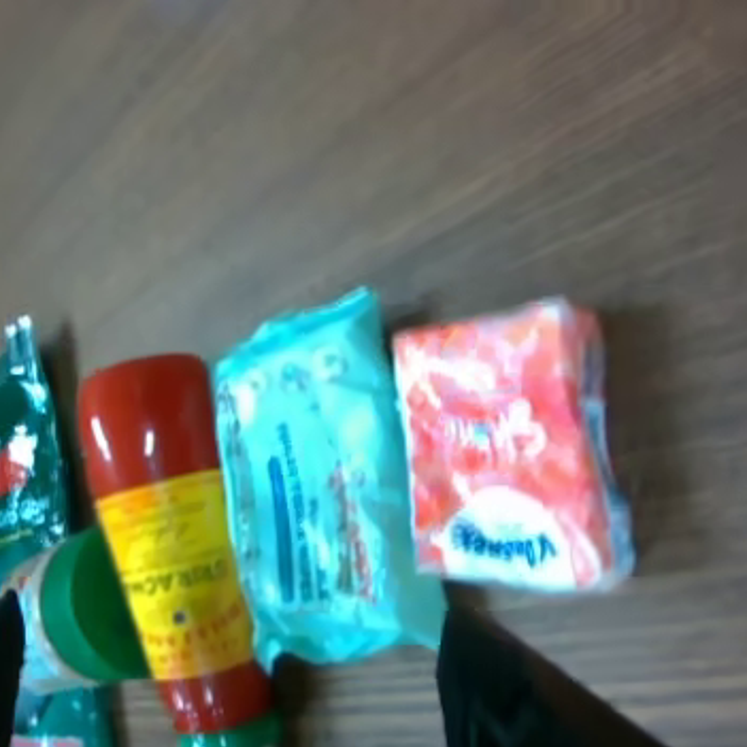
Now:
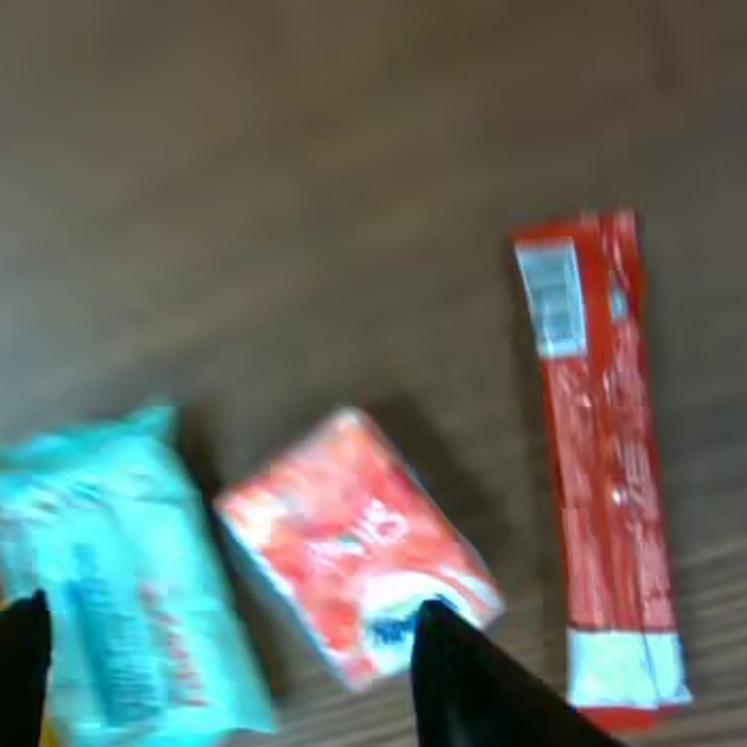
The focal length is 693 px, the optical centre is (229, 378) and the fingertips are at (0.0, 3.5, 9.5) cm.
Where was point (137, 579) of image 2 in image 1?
[328, 465]
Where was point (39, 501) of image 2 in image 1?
[251, 379]
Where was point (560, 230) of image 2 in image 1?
out of view
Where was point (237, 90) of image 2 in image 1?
out of view
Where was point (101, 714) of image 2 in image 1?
[280, 586]
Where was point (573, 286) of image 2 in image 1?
out of view
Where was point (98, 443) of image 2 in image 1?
[307, 327]
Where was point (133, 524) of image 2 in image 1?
[329, 408]
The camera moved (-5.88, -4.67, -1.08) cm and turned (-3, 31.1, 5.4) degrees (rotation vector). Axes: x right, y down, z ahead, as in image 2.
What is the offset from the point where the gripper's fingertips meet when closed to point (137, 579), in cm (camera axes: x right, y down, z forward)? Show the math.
Match in image 1: (328, 465)
Lens distortion: small
Corrected for the turn = (328, 465) rotated by (3, -31.1, -5.4) degrees = (-57, 441)
Parallax in x = -57 - 137 = -194 px
Pixels from centre = -57 - 229 = -286 px
Depth = (focal length * move right - pixels from centre * move ahead) / parallax = (693 * (-5.88) - (-286) * (-1.08)) / (-194) = (-4074.84 - 308.88) / (-194) = -4383.72 / (-194) = 22.6 cm
Right of the camera = (x - centre x) * depth / focal length = (137 - 229) * 22.6 / 693 = -3.0 cm
Down from the camera = (y - centre y) * depth / focal length = (579 - 378) * 22.6 / 693 = 6.6 cm
From the fingertips = (right, down, depth) - fingertips = (-3.0, 6.6, 22.6) - (0.0, 3.5, 9.5) = (-3.0, 3.1, 13.1) cm
Between the fingers? no
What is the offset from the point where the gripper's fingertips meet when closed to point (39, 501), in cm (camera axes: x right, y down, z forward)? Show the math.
Match in image 1: (251, 379)
Lens distortion: small
Corrected for the turn = (251, 379) rotated by (3, -31.1, -5.4) degrees = (-161, 357)
Parallax in x = -161 - 39 = -200 px
Pixels from centre = -161 - 229 = -390 px
Depth = (focal length * move right - pixels from centre * move ahead) / parallax = (693 * (-5.88) - (-390) * (-1.08)) / (-200) = (-4074.84 - 421.2) / (-200) = -4496.04 / (-200) = 22.5 cm
Right of the camera = (x - centre x) * depth / focal length = (39 - 229) * 22.5 / 693 = -6.2 cm
Down from the camera = (y - centre y) * depth / focal length = (501 - 378) * 22.5 / 693 = 4.0 cm
From the fingertips = (right, down, depth) - fingertips = (-6.2, 4.0, 22.5) - (0.0, 3.5, 9.5) = (-6.2, 0.5, 13.0) cm
Between the fingers? no
